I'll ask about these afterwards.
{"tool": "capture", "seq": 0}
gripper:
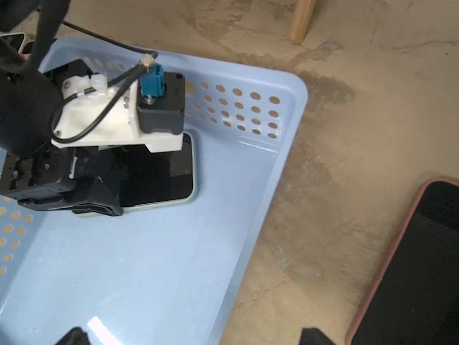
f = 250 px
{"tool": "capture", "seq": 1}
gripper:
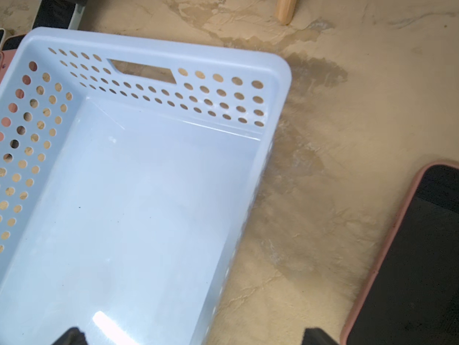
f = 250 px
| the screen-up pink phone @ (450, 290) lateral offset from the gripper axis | 173 millimeters right. |
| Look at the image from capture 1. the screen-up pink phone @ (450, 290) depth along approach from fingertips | 65 millimeters. |
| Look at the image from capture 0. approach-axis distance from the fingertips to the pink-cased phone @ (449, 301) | 71 millimeters. |
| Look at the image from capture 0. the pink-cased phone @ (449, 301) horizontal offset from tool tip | 185 millimeters right. |
